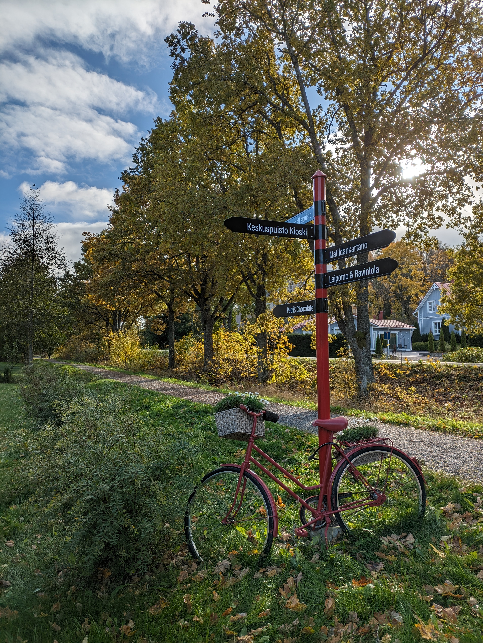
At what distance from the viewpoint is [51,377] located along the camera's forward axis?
9.88 m

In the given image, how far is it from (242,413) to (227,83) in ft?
36.4

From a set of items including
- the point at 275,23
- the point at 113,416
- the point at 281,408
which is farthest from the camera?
the point at 275,23

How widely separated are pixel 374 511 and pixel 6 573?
2.92 meters

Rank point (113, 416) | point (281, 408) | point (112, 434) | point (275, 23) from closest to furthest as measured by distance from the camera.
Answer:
point (112, 434)
point (113, 416)
point (281, 408)
point (275, 23)

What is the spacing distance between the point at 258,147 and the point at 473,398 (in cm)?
1193

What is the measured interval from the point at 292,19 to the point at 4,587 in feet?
44.3

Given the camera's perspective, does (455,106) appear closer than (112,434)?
No

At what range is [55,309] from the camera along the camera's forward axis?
22.9 m

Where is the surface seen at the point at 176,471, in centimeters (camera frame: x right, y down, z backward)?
(-49, 112, -299)

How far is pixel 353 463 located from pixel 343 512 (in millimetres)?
413

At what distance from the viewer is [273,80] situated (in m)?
12.0

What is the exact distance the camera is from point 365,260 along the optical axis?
39.9 ft

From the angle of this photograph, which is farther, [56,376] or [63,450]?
[56,376]

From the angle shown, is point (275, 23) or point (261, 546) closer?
point (261, 546)

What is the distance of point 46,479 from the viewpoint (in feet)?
8.91

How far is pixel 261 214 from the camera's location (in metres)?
12.1

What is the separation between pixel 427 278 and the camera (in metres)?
50.0

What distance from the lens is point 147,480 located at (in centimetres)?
273

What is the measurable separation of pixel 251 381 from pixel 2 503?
39.5 ft

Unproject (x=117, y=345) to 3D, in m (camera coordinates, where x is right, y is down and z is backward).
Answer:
(-7.93, 1.52, -25.45)

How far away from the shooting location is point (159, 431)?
11.1 feet

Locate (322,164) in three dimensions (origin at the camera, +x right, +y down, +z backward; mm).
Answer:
(2236, -4340, -10977)
